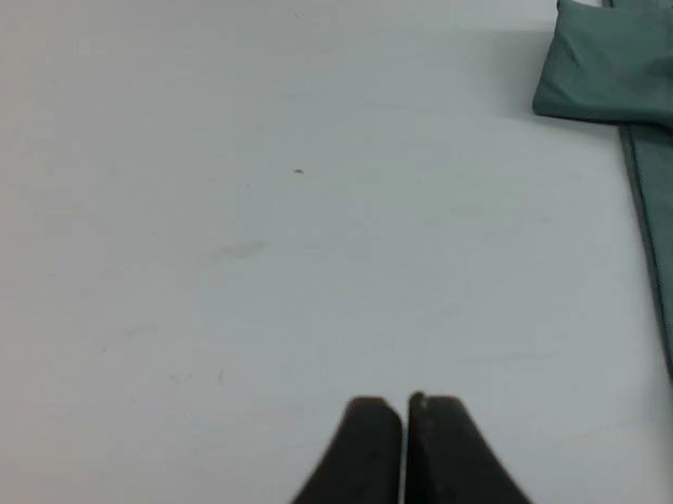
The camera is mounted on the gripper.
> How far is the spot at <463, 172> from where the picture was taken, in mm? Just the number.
370
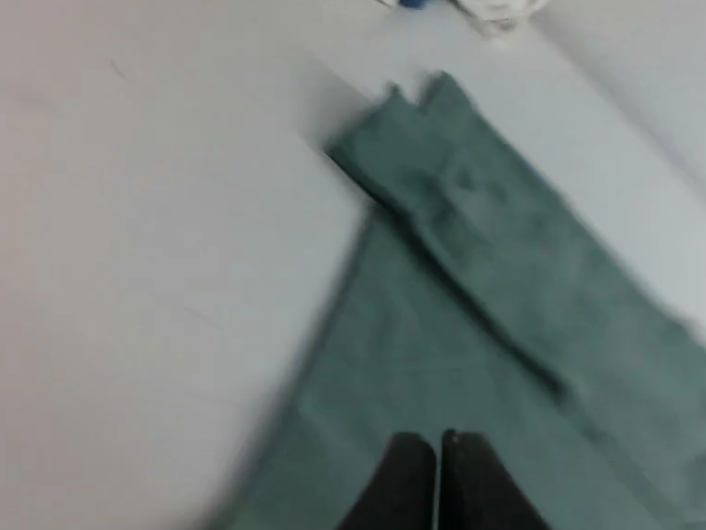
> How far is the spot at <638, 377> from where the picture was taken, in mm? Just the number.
503
